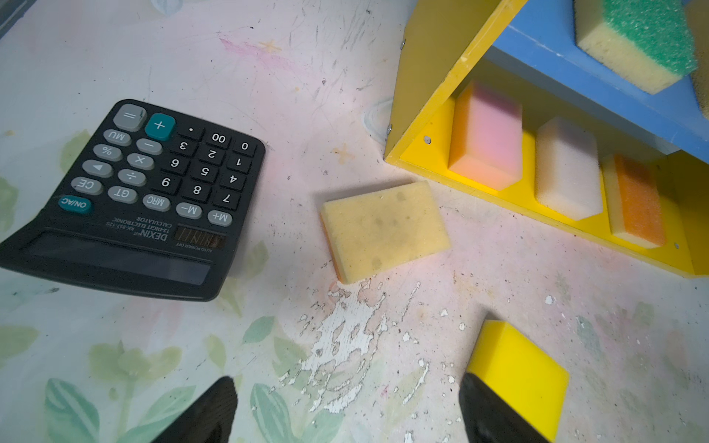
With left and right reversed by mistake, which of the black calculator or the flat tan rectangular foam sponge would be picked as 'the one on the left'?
The flat tan rectangular foam sponge
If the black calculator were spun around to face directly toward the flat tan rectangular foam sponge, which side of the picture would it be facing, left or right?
Right
